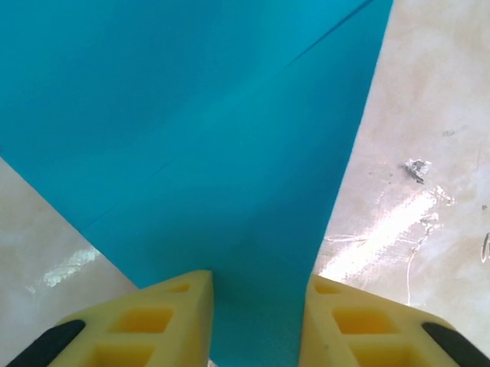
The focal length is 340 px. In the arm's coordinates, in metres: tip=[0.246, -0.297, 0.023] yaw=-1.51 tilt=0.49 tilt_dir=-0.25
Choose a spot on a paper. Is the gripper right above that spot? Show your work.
Paper: at (196, 102)
Spot straight below the gripper: (250, 281)
Error right in the image ≈ -0.016 m
Error up in the image ≈ 0.053 m
Image right, in the arm's axes = (cos(yaw), sin(yaw)) = (cos(-1.51), sin(-1.51)) = (0.061, -0.998)
Image up, in the arm's axes = (-sin(yaw), cos(yaw)) = (0.998, 0.061)
Move = error right × image right + error up × image up = -0.016 × (0.061, -0.998) + 0.053 × (0.998, 0.061) = (0.052, 0.019) m
Target = tip + move = (0.246, -0.297) + (0.052, 0.019) = (0.298, -0.278) m
Length of the move = √(0.052² + 0.019²) = 0.055 m
Lined up (within 0.02 m)? 0.055 ≥ 0.02, so no
